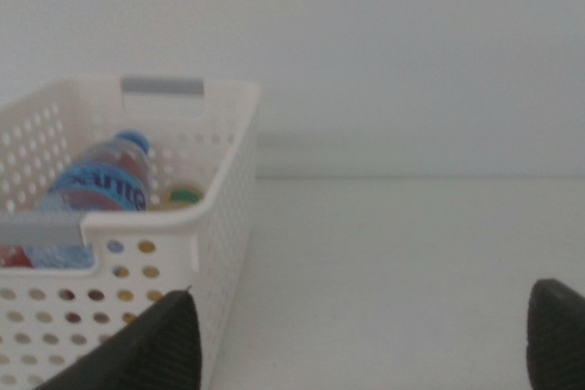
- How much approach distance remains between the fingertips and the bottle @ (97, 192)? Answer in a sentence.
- The gripper's remaining advance to be level with the bottle @ (97, 192) is 24.1 cm.
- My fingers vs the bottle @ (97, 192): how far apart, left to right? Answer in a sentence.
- Measured sideways from the fingers, the position of the bottle @ (97, 192) is 17.2 cm to the left.
